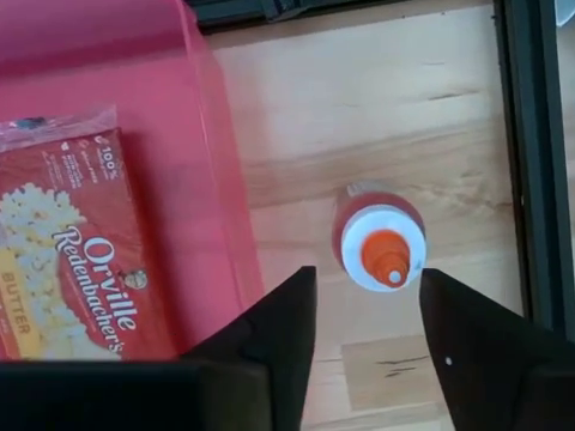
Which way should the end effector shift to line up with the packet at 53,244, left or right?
left
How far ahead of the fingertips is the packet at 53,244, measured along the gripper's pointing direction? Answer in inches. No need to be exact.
4 in
